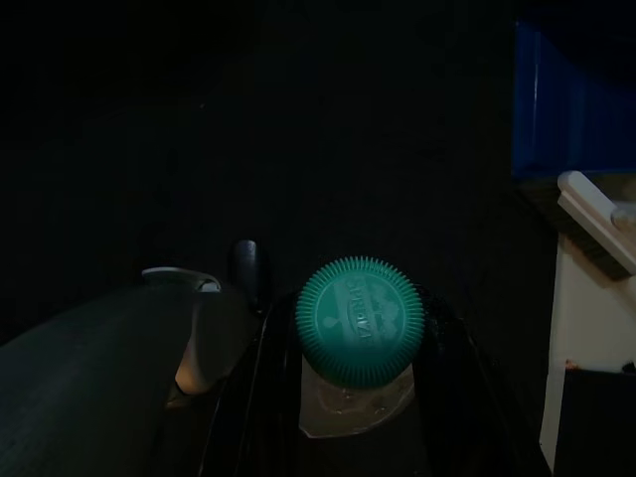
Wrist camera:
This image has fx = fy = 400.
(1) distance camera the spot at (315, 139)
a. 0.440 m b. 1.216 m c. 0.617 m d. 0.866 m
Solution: c. 0.617 m
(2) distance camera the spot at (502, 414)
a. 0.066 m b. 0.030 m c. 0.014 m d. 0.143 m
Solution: a. 0.066 m
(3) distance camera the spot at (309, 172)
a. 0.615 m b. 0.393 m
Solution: a. 0.615 m
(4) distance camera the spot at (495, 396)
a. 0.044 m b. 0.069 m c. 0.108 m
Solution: b. 0.069 m
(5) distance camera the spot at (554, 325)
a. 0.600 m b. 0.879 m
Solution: a. 0.600 m
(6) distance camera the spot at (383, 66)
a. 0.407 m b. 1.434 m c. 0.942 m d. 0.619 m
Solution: d. 0.619 m
